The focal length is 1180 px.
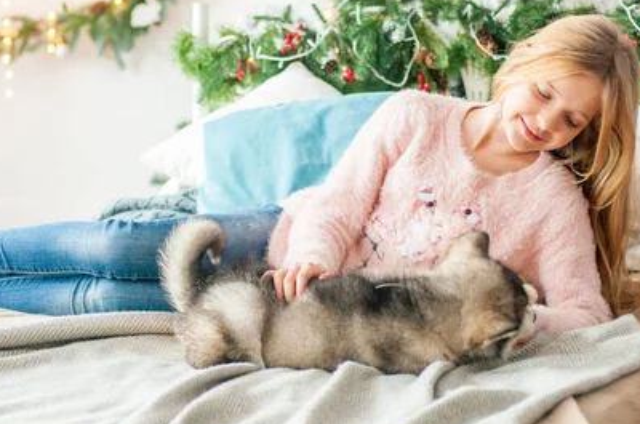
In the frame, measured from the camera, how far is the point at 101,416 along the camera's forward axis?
1421 mm

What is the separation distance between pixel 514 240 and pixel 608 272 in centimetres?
18

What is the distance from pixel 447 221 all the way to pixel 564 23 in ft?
1.29

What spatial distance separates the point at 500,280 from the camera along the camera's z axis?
5.11ft

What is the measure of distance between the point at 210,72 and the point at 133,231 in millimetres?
1588

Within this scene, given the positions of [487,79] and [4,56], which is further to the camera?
[4,56]

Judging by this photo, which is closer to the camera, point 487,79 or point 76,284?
point 76,284

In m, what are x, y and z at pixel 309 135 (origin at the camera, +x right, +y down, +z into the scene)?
(-0.02, -0.18, 2.76)

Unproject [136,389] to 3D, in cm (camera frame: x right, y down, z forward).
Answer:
(-24, 23, 155)

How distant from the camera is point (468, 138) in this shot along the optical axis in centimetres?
208

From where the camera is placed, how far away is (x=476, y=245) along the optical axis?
1639 mm

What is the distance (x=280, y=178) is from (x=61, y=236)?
715mm

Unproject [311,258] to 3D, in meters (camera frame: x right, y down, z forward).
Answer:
(-0.01, 0.07, 1.85)

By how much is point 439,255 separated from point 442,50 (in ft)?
4.55

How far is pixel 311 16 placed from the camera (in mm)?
3531

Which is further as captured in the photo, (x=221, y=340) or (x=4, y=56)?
(x=4, y=56)

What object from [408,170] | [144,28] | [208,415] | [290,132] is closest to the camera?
[208,415]

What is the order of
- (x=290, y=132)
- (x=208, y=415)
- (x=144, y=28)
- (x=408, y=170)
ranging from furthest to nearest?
(x=144, y=28), (x=290, y=132), (x=408, y=170), (x=208, y=415)

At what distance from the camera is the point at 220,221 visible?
2.13 m

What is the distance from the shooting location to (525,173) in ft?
6.63

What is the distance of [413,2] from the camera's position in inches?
143

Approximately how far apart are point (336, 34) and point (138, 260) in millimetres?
1538

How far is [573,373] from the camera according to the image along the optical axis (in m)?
1.55
